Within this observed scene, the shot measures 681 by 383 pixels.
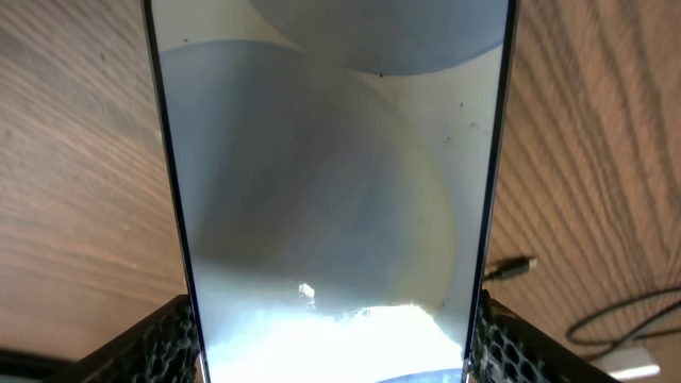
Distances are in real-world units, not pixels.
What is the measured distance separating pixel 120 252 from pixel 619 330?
0.484 m

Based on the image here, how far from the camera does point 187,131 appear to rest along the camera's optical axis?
7.4 centimetres

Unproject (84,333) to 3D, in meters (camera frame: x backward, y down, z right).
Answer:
(-0.279, 0.115, -0.210)

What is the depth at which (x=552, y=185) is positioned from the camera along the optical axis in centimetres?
17.5

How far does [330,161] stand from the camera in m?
0.075

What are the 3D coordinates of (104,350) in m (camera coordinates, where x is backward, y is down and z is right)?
(-0.064, 0.029, -0.044)

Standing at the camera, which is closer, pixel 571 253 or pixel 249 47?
pixel 249 47

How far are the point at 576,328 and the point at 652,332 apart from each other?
11.5cm

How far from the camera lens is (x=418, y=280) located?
0.085 metres

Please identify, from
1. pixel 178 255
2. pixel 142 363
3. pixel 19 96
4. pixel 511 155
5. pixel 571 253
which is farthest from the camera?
pixel 571 253

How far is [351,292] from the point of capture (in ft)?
0.281

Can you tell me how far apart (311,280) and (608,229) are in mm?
214

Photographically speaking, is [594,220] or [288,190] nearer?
[288,190]

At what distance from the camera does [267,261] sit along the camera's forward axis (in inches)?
3.27

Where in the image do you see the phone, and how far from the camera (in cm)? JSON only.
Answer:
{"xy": [331, 181], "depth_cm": 7.7}

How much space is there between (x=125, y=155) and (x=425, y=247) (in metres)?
0.127

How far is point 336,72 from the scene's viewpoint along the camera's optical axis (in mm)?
70

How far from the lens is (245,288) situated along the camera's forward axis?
8.6 cm
